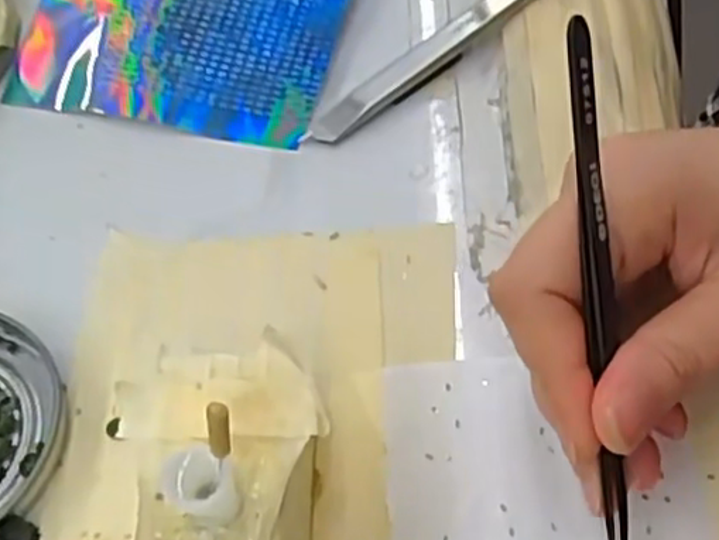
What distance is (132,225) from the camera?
29.9 centimetres

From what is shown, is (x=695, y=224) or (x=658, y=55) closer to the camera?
(x=695, y=224)

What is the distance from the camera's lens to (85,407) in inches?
10.31

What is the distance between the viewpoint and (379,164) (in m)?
0.299

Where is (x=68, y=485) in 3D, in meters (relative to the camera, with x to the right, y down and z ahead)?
(-0.077, 0.060, 0.248)

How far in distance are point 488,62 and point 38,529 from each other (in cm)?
20.9

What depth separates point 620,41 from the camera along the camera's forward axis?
1.026ft

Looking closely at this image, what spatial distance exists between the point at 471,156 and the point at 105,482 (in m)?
0.153

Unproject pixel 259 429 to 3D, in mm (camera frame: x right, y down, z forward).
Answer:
(-23, 39, 213)

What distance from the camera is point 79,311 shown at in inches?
11.08

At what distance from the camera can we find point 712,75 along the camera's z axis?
1.889 m

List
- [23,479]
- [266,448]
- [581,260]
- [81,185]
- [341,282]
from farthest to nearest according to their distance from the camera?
[81,185] → [341,282] → [23,479] → [266,448] → [581,260]

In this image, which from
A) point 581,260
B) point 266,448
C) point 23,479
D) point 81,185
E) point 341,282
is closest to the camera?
point 581,260

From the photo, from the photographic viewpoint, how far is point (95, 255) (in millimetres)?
295

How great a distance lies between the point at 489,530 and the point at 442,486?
0.71 inches

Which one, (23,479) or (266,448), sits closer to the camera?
(266,448)

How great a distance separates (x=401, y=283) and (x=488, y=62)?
9.8 cm

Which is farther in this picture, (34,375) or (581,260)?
(34,375)

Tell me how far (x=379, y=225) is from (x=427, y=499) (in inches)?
3.76

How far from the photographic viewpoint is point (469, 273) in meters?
0.270

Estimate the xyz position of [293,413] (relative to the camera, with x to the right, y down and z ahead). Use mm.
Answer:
(-15, 35, 214)

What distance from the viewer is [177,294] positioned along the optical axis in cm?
28.1

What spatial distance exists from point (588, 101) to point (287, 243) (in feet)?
0.417
